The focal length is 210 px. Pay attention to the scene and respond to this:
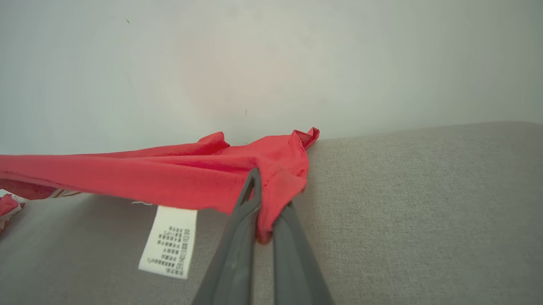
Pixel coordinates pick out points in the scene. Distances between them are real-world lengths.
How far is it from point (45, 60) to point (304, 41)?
2.069ft

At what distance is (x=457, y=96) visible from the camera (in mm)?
410

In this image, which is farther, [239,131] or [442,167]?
[239,131]

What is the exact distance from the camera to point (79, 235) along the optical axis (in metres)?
0.26

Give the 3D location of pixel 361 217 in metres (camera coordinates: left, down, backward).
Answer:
(-0.094, 0.067, -0.211)

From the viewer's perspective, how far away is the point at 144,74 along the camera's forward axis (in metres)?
0.47

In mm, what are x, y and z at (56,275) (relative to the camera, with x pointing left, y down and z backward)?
(239, 138, -217)

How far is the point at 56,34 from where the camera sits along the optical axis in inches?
17.39

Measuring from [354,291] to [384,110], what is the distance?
39.8 centimetres

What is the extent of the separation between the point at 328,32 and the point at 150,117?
47.2cm

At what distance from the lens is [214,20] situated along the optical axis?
15.28 inches

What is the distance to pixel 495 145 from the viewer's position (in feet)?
0.89

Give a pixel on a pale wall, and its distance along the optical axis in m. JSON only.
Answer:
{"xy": [271, 54], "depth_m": 0.412}

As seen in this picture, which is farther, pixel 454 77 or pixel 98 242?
pixel 454 77

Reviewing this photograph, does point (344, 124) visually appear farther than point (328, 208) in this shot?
Yes

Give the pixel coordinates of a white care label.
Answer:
[169, 241]

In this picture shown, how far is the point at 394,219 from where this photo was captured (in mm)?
202

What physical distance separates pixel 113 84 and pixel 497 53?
32.10 inches

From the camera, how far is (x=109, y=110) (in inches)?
21.57
